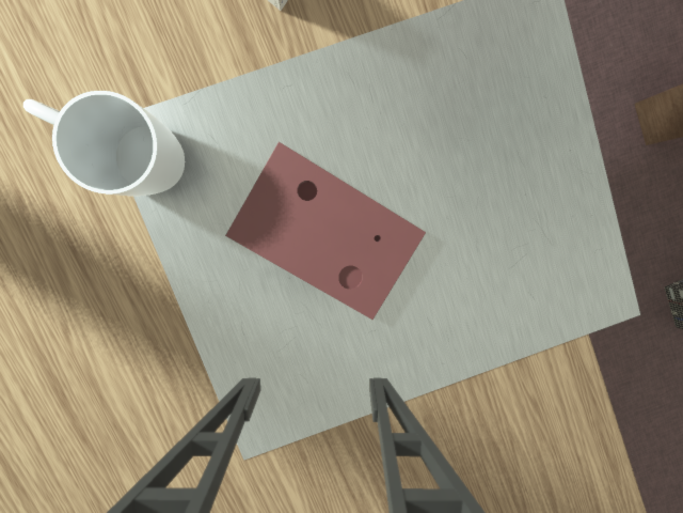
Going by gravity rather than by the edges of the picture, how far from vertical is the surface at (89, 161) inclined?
~3°
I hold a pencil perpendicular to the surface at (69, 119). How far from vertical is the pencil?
~90°
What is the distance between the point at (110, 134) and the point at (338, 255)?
~22.0 cm
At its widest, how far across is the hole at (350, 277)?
~2.2 cm
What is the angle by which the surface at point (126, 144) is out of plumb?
~89°
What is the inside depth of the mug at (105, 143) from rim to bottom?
~6.2 cm
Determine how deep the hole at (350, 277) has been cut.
~0.5 cm
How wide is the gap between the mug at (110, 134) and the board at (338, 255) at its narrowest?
~5.9 cm
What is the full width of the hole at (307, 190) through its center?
~1.8 cm
